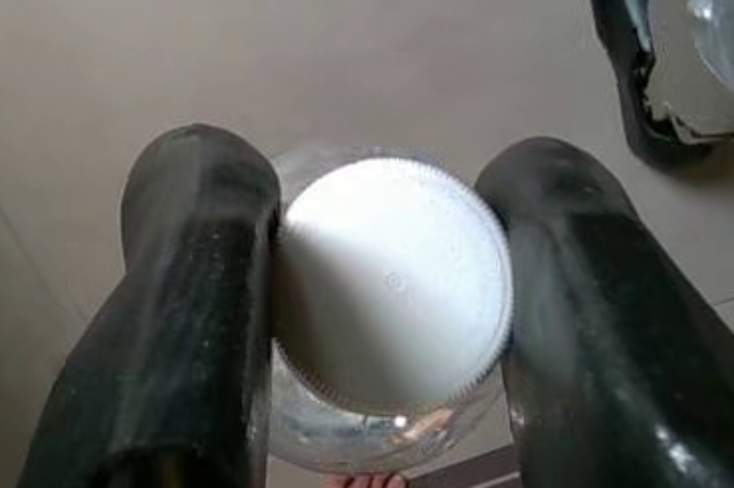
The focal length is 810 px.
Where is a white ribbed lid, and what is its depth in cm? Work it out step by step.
Location: (391, 256)
Opposite edges: (392, 159), (392, 413)
Size in pixels = 413 - 159 = 254 px
True size ≈ 2.6 cm
Depth = focal length * true size / size in pixels = 810 * 2.6 / 254 = 8.3 cm
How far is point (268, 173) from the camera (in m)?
0.092
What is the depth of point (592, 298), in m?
0.066
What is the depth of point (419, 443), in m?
0.091
